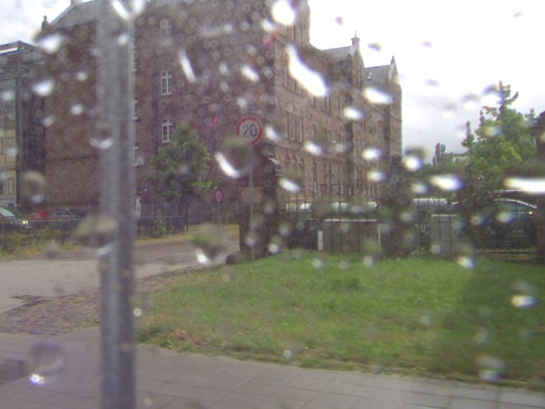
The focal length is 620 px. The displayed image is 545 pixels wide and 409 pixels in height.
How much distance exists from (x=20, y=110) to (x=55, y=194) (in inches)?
352

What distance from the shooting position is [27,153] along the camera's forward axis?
56.8m

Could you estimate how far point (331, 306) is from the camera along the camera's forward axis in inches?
327

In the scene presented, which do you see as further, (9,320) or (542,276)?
(542,276)

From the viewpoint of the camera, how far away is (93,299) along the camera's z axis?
33.0 feet

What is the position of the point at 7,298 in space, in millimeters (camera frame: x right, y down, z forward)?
(-4596, 1585, 10264)

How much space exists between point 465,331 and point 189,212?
43.8 metres

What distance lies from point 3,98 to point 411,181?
5277cm

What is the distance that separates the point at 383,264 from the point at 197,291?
433 cm

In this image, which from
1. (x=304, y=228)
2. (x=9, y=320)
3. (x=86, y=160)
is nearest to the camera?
(x=9, y=320)

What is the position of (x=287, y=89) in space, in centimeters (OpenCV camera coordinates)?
(102, -866, 5023)

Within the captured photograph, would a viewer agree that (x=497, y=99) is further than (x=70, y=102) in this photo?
No

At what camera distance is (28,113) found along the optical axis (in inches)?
2234

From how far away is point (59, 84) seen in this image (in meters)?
54.8

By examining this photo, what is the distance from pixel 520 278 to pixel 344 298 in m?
2.83

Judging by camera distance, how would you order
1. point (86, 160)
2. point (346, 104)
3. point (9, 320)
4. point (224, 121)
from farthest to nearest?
point (346, 104), point (86, 160), point (224, 121), point (9, 320)

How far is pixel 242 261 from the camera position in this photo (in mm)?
13138

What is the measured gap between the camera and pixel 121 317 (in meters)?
7.65

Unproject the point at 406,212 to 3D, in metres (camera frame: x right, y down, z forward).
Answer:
(2.75, 0.16, 14.15)

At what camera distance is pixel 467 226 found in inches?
566

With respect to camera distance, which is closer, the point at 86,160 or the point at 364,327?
the point at 364,327

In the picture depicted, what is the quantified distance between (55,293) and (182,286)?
2.36 metres

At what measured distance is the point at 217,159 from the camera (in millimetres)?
49193
